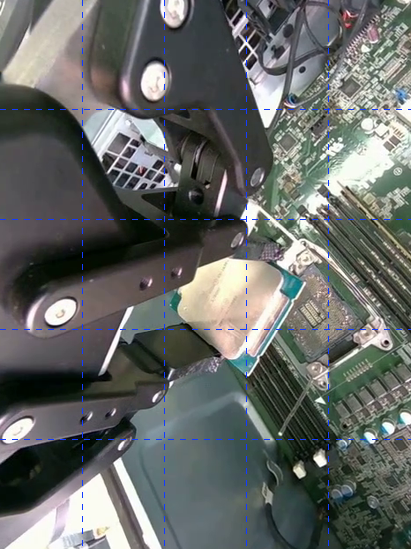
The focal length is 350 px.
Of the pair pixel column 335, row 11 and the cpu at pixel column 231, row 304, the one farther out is pixel column 335, row 11.
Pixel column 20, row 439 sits 70 mm from the camera.
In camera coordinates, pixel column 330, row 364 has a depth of 261 mm.
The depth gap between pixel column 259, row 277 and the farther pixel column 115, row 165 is 185 mm.
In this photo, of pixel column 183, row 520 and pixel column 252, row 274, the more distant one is pixel column 183, row 520.
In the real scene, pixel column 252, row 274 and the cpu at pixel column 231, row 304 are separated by 16 mm, point to point.
